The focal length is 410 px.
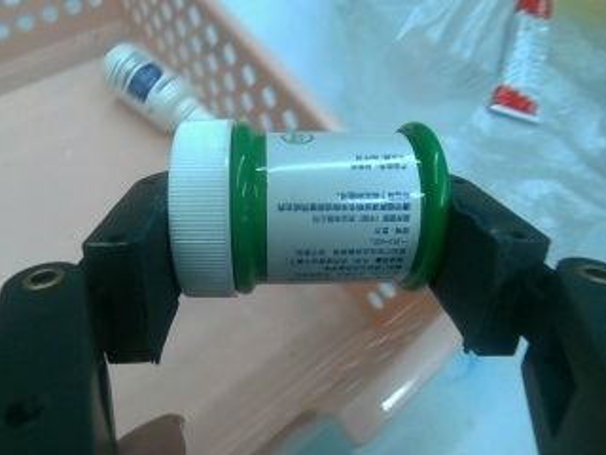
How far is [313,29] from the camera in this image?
0.955 feet

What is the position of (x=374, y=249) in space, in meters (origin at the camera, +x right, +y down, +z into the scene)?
(0.015, 0.005, 0.092)

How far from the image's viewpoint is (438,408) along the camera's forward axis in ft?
0.628

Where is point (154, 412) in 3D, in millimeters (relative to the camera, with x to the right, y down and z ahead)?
(-65, 81, 175)

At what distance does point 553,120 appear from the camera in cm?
27.8

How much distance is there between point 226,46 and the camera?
0.181 metres

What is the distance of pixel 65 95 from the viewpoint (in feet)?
0.796

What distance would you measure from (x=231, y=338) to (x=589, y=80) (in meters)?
0.300

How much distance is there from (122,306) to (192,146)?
0.037 meters

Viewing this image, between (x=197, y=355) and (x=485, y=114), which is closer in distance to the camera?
(x=197, y=355)

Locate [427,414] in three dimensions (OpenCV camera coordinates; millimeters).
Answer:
(56, 85, 190)

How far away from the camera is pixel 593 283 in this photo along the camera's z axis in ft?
0.235

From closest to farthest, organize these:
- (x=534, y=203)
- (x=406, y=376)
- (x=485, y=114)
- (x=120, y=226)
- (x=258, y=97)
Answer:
(x=120, y=226) → (x=406, y=376) → (x=258, y=97) → (x=534, y=203) → (x=485, y=114)

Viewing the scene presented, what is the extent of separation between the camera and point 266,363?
19.1 cm

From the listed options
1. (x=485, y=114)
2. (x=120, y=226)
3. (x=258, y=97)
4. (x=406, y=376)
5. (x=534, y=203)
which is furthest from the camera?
(x=485, y=114)

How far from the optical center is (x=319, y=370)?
192 millimetres

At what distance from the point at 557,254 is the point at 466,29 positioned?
0.173m

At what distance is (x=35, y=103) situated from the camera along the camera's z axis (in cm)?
23.8

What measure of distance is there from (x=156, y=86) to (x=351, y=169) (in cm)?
16.9

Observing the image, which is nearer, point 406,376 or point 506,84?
point 406,376

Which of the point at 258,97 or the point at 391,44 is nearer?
the point at 258,97

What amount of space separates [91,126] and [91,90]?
0.029 m

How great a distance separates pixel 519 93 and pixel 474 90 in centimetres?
2.9
